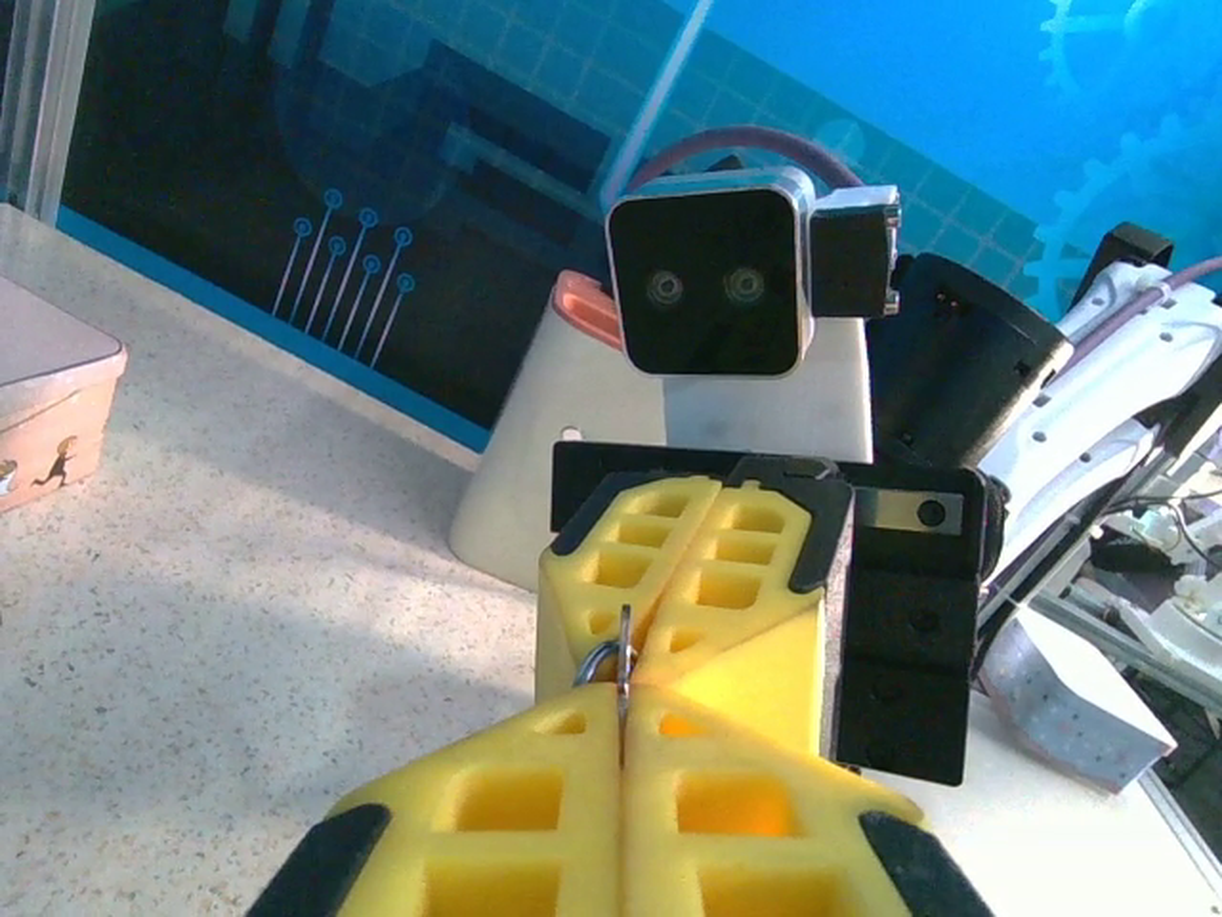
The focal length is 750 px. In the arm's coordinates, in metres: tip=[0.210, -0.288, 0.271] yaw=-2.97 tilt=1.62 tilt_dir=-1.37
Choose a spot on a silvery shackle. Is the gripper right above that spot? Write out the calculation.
Silvery shackle: pixel (596, 660)
Where the gripper would land: below the image
Error right in the image ≈ -0.003 m
Error up in the image ≈ 0.015 m
Image right, in the arm's axes = (cos(yaw), sin(yaw)) = (cos(-2.97), sin(-2.97)) = (-0.985, -0.171)
Image up, in the arm's axes = (-sin(yaw), cos(yaw)) = (0.171, -0.985)
Move = error right * image right + error up * image up = -0.003 * (-0.985, -0.171) + 0.015 * (0.171, -0.985) = (0.006, -0.014) m
New position = tip + move = (0.210, -0.288) + (0.006, -0.014) = (0.216, -0.302) m
Distance to move = sqrt(0.006^2 + (-0.014)^2) = 0.015 m
Lined up (within 0.02 m)? 0.015 < 0.02, so yes
